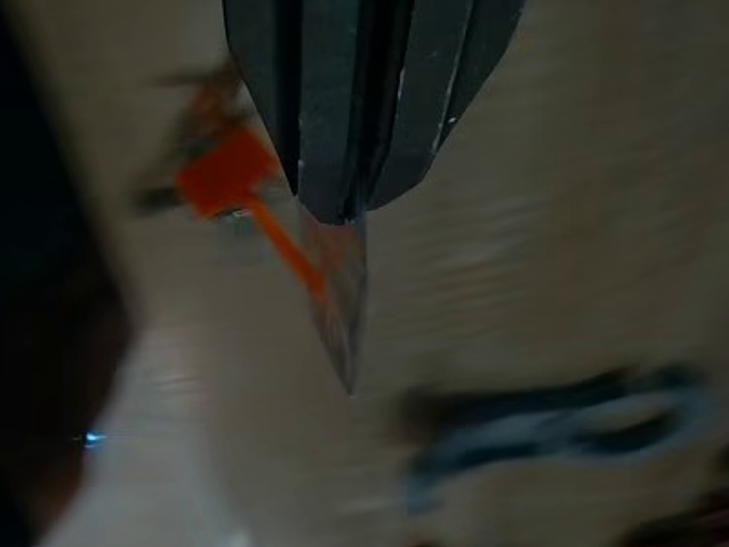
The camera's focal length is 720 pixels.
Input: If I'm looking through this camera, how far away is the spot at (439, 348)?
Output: 0.295 m, roughly.
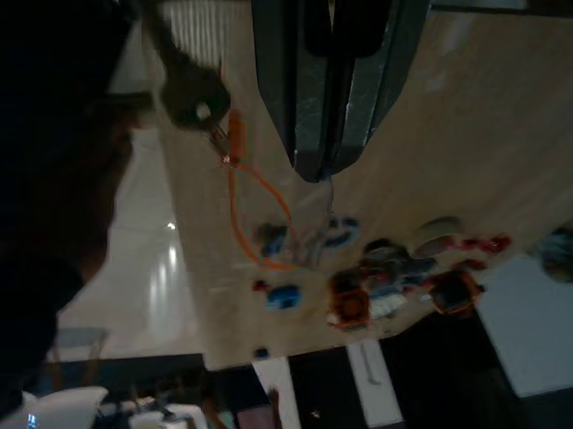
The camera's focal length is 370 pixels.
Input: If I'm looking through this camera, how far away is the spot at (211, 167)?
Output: 0.347 m, roughly.
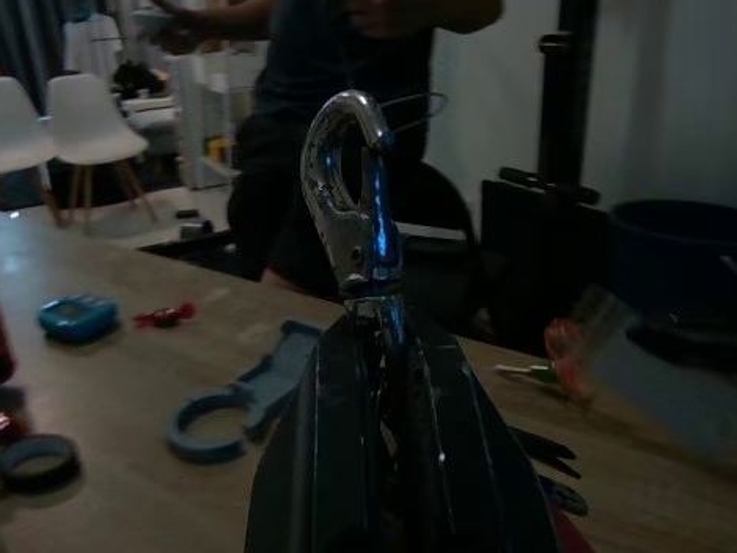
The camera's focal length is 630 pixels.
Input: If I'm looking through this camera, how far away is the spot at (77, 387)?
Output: 0.434 m, roughly.
